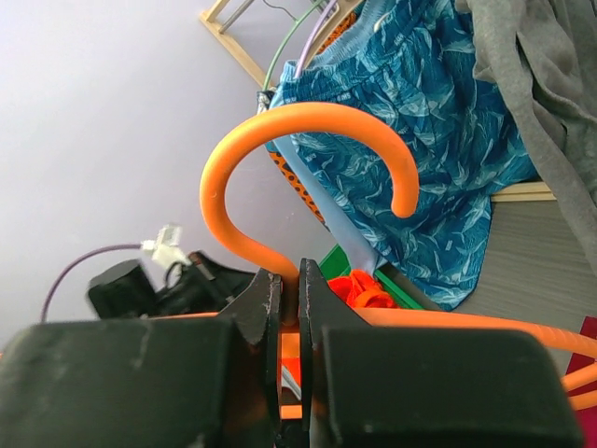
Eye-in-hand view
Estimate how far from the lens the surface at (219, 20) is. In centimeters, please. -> I'd say 73.9 cm.
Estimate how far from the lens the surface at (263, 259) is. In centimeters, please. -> I'd say 11.5 cm.
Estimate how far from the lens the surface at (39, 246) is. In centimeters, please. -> I'd say 68.8 cm.
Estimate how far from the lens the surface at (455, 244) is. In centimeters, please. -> I'd say 71.7 cm.
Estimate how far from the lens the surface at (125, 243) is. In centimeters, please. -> I'd say 75.4 cm.
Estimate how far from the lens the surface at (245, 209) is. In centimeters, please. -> I'd say 85.7 cm.
